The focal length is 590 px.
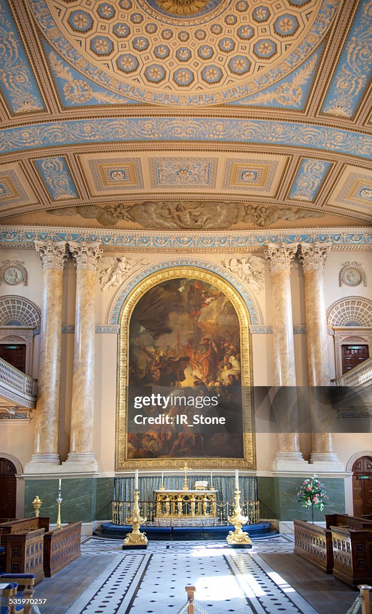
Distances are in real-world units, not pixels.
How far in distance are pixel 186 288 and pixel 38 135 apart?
22.2ft

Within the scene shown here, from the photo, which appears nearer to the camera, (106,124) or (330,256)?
(106,124)

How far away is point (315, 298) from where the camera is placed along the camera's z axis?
61.7 feet

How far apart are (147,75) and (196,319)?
789cm

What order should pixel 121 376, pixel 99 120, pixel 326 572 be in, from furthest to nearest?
1. pixel 121 376
2. pixel 99 120
3. pixel 326 572

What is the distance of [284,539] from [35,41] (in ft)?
45.1

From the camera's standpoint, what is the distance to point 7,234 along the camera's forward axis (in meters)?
18.9

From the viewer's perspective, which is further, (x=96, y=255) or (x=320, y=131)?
(x=96, y=255)

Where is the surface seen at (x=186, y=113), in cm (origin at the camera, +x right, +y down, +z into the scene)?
(0, -514, 1556)

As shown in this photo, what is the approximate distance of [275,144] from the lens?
16766 millimetres

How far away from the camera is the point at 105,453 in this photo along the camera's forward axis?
1808 centimetres

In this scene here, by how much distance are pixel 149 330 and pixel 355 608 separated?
1360cm

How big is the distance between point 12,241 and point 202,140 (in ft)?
22.8

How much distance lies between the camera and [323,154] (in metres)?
17.0

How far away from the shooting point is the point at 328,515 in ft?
40.7

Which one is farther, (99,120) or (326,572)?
(99,120)

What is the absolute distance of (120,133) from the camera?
53.5 feet

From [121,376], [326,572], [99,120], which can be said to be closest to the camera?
[326,572]

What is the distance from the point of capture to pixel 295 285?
19531 mm

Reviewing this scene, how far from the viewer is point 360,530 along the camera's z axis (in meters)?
9.24

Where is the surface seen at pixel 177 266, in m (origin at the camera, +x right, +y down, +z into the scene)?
(-0.28, -1.36, 19.72)

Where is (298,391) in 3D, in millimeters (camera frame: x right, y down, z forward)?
(3515, 2627, 18312)

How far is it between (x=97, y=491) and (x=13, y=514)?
250 centimetres
